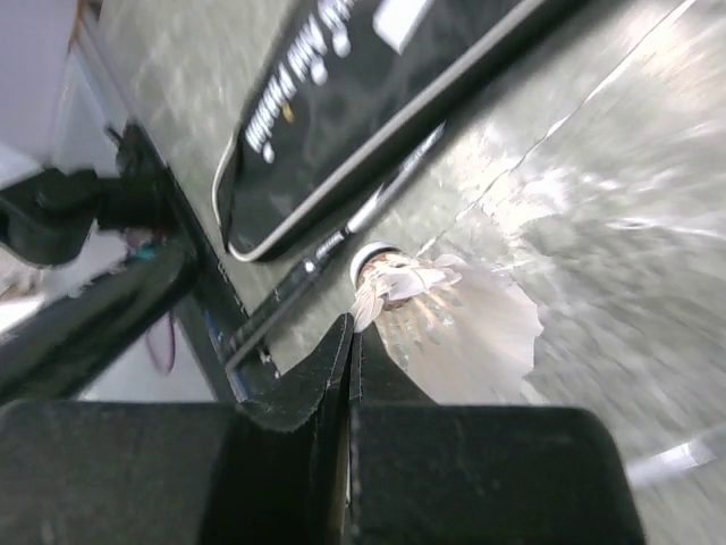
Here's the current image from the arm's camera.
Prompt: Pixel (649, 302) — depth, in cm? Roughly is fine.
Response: 22 cm

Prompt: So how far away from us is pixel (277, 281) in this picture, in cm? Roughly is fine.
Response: 40 cm

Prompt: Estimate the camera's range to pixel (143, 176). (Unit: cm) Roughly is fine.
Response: 48 cm

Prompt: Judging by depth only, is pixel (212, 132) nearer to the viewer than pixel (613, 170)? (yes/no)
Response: no

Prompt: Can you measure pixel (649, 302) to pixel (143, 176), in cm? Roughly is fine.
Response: 48 cm

